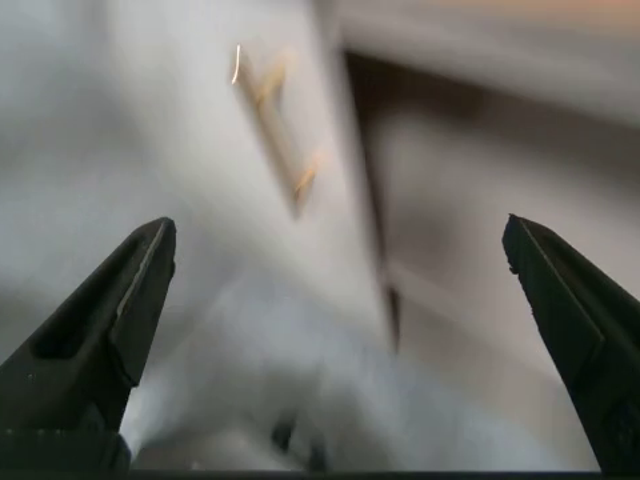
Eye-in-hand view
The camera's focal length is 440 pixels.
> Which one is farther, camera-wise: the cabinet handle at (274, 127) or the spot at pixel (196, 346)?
the spot at pixel (196, 346)
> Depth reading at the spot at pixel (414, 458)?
about 76.4 cm
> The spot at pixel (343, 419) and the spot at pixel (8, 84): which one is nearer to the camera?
the spot at pixel (8, 84)
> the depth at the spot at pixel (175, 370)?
about 97.6 cm
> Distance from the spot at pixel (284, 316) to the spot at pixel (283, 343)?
about 5.7 cm
